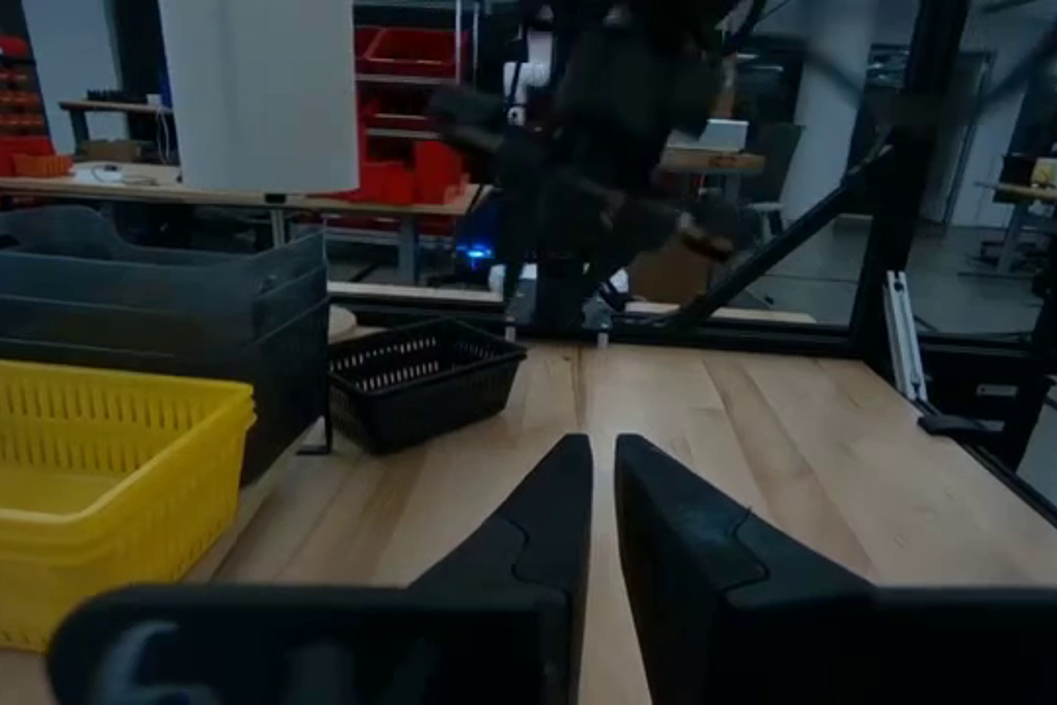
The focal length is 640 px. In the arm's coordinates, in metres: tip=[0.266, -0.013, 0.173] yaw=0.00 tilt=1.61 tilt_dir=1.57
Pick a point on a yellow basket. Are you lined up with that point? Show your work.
Yellow basket: pixel (83, 459)
Where the gripper would land, going straight down: below the picture
Error right in the picture: about -0.259 m
Error up in the picture: about 0.211 m
Picture right, in the arm's axes = (cos(yaw), sin(yaw)) = (cos(0.00), sin(0.00)) = (1.000, 0.000)
Picture up, in the arm's axes = (-sin(yaw), cos(yaw)) = (0.000, 1.000)
Move = error right * picture right + error up * picture up = -0.259 * (1.000, 0.000) + 0.211 * (0.000, 1.000) = (-0.259, 0.211) m
New position = tip + move = (0.266, -0.013) + (-0.259, 0.211) = (0.007, 0.198) m
Distance to move = sqrt((-0.259)^2 + 0.211^2) = 0.334 m
Lined up (within 0.02 m)? 0.334 >= 0.02, so no
